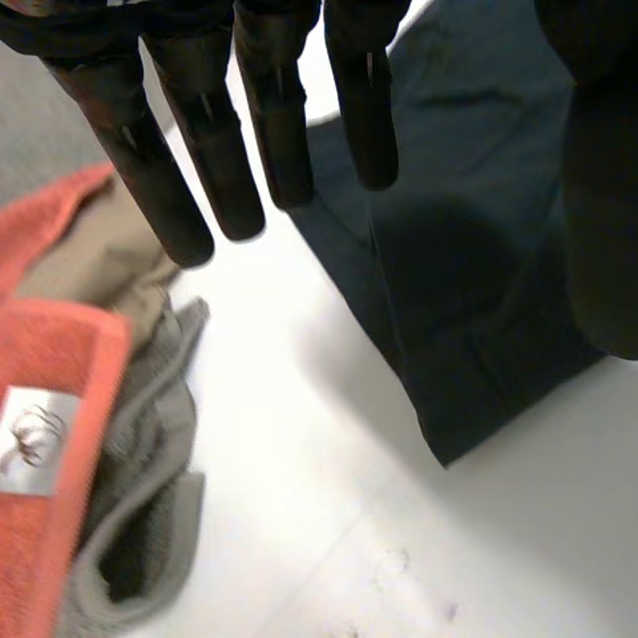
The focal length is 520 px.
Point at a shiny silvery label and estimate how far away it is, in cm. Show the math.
Location: (27, 439)
Opposite edges: (12, 493), (42, 390)
Size in pixels = √((42 - 12)² + (493 - 390)²) = 107 px
Physical size ≈ 5.0 cm
Distance = focal length × physical size / size in pixels = 520 × 5.0 / 107 = 24.3 cm
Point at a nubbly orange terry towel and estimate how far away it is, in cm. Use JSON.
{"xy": [19, 346], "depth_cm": 28.0}
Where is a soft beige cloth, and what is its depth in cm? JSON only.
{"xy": [138, 439], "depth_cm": 28.9}
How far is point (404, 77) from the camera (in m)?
0.333
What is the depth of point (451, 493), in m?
0.192
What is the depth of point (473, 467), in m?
0.192
